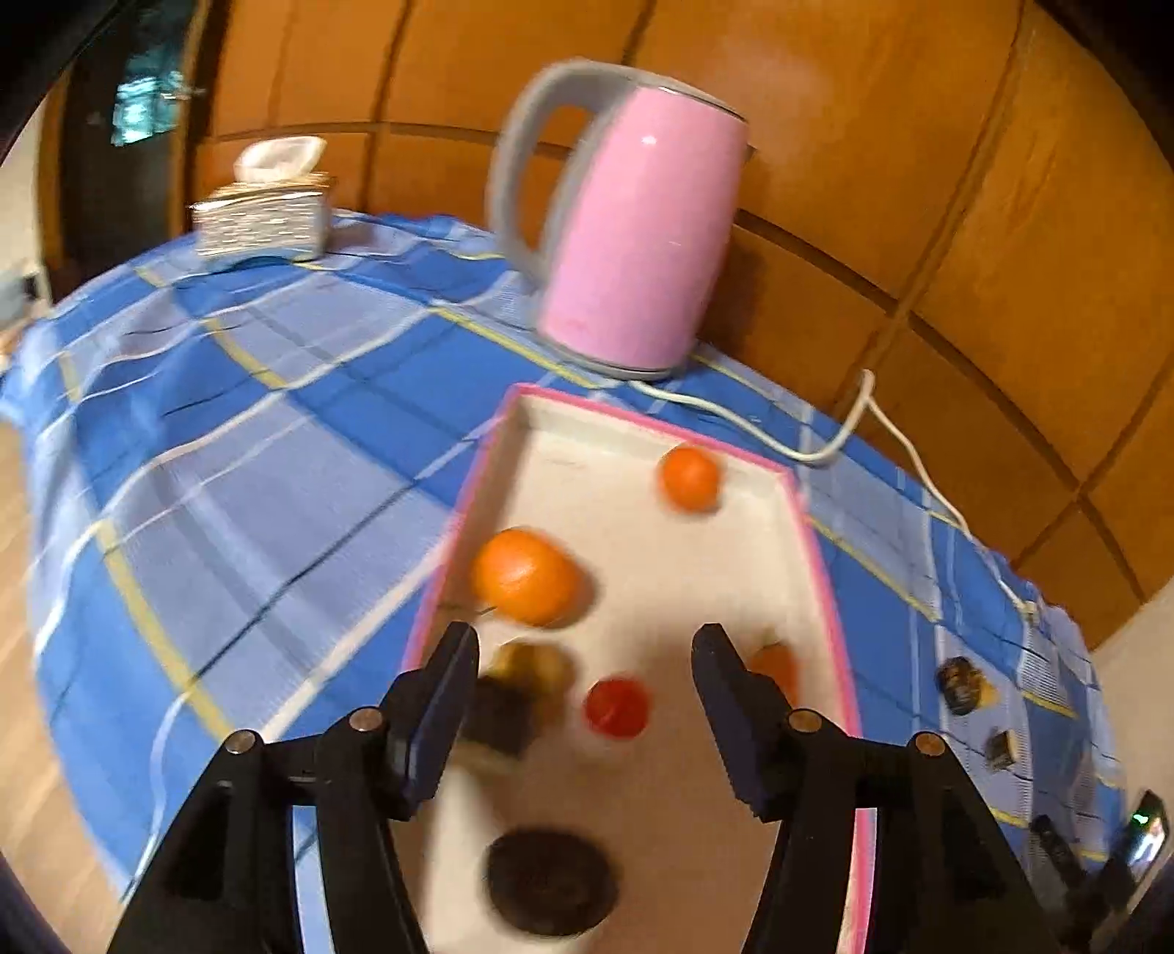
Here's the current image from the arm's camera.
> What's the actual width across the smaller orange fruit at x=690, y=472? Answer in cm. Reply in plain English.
The width of the smaller orange fruit at x=690, y=472 is 3.8 cm.
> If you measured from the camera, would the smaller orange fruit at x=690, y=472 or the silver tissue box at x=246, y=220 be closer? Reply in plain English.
Looking at the smaller orange fruit at x=690, y=472 and the silver tissue box at x=246, y=220, the camera sits closer to the smaller orange fruit.
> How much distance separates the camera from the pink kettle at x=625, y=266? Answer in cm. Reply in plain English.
The distance from the camera to the pink kettle at x=625, y=266 is 28.9 cm.
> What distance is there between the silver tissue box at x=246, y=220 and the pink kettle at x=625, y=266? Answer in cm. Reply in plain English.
As the crow flies, the silver tissue box at x=246, y=220 to the pink kettle at x=625, y=266 is 44.8 cm.
